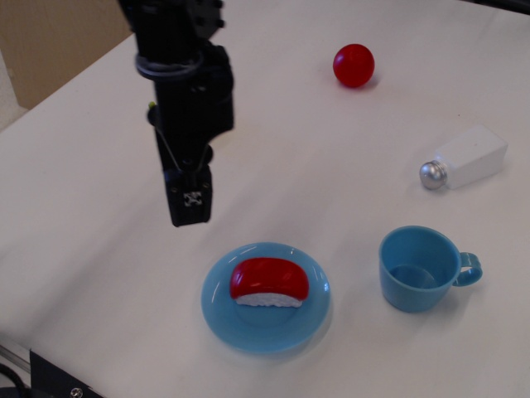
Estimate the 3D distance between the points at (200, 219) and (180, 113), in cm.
7.9
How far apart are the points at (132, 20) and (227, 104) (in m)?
0.07
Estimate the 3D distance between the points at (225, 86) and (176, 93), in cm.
3.0
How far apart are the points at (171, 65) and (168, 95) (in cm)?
1.9
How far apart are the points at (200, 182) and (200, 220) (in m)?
0.04
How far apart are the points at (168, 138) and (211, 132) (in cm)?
2.7
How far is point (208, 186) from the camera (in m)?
0.32
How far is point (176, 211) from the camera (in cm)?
32.7
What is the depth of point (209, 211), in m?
0.34
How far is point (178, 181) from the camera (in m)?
0.31
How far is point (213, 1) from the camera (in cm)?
28.2
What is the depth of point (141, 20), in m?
0.27
